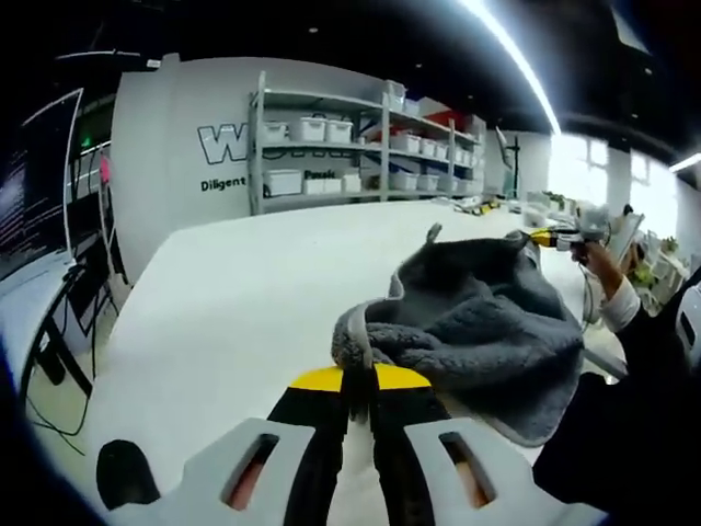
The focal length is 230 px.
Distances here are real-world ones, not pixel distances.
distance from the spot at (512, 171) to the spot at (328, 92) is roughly 2.5 meters
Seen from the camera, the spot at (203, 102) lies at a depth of 1.7 meters.
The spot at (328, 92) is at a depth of 2.5 meters.
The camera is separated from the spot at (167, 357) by 0.2 meters.
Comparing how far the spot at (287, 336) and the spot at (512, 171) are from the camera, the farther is the spot at (512, 171).
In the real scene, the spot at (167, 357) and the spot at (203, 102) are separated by 2.8 meters, point to point.
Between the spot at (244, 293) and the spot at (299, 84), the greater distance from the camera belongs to the spot at (299, 84).
